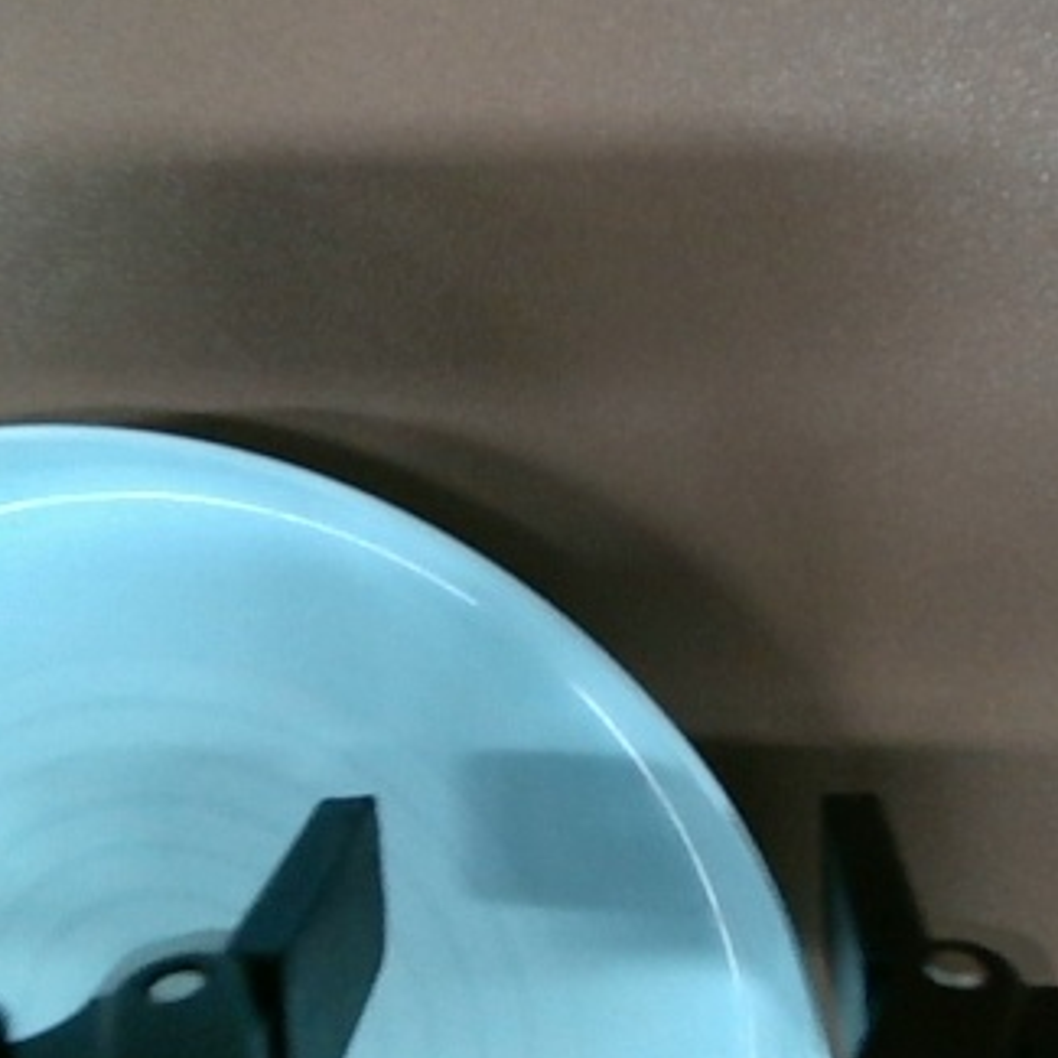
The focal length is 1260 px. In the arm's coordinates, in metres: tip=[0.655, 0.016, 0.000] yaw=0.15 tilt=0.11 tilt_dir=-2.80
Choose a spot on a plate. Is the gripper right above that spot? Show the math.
Plate: pixel (60, 812)
Going straight down, the gripper lands at: (598, 854)
Offset right in the image ≈ -0.070 m
Offset up in the image ≈ 0.007 m
Image right, in the arm's axes = (cos(yaw), sin(yaw)) = (cos(0.15), sin(0.15)) = (0.989, 0.149)
Image up, in the arm's axes = (-sin(yaw), cos(yaw)) = (-0.149, 0.989)
Move = offset right * image right + offset up * image up = -0.070 * (0.989, 0.149) + 0.007 * (-0.149, 0.989) = (-0.070, -0.004) m
Target = tip + move = (0.655, 0.016) + (-0.070, -0.004) = (0.585, 0.012) m
Length of the move = sqrt((-0.070)^2 + (-0.004)^2) = 0.070 m
Lined up (within 0.02 m)? 0.070 >= 0.02, so no
